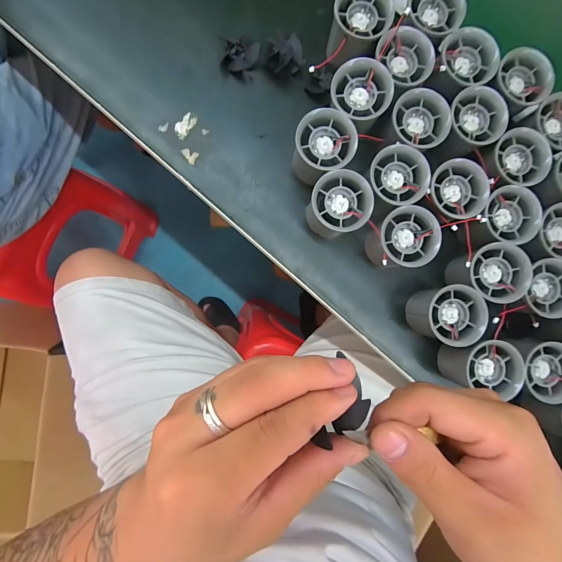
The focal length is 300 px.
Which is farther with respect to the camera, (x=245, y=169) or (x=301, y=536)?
(x=245, y=169)

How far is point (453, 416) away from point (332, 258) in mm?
204

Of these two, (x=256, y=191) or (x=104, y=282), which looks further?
(x=104, y=282)

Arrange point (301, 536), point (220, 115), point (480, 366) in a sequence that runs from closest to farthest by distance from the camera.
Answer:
1. point (301, 536)
2. point (480, 366)
3. point (220, 115)

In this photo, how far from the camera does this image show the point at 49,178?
1.806 feet

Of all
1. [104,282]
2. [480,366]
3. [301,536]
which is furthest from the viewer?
[104,282]

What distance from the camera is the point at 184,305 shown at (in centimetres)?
54.5

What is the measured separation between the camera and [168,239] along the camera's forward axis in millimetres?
1051

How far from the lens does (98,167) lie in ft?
3.351

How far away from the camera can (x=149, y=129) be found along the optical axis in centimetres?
31.3

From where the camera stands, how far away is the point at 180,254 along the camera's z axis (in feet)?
3.452

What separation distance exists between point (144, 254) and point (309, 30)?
817mm

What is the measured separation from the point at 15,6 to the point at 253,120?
25.7 cm

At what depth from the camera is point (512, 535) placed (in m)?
0.129

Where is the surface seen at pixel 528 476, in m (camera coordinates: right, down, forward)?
(0.107, 0.085, 0.131)

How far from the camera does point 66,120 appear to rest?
0.553m

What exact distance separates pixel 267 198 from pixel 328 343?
0.901 feet

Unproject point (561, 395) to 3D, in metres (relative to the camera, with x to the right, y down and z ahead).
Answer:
(0.267, 0.109, 0.288)

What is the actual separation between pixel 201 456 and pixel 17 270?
69.2 centimetres

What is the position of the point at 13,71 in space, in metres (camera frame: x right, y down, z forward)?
(-0.421, -0.329, 0.476)

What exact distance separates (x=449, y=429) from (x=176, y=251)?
1023mm

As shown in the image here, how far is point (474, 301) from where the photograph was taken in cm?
28.6
